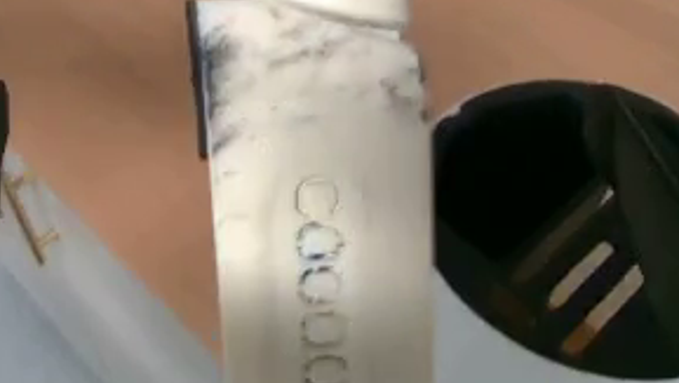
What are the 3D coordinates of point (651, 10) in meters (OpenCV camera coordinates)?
(0.281, -0.166, 0.725)

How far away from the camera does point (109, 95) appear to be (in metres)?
0.648

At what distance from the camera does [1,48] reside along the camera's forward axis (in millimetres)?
684

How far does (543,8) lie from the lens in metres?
0.714

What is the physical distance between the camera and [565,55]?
2.243ft

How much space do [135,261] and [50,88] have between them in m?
0.208

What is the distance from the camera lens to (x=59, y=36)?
69.5 cm

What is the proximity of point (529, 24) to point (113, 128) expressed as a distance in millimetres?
376

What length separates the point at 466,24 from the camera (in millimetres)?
695

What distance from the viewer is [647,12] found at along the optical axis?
723 millimetres

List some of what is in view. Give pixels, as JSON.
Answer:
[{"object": "marbled blade", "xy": [308, 292]}]

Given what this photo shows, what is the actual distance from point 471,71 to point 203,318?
1.021 ft

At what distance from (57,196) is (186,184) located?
101 millimetres

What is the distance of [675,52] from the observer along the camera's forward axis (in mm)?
700

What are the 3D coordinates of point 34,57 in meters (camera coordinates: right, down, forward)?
(-0.281, -0.123, 0.678)
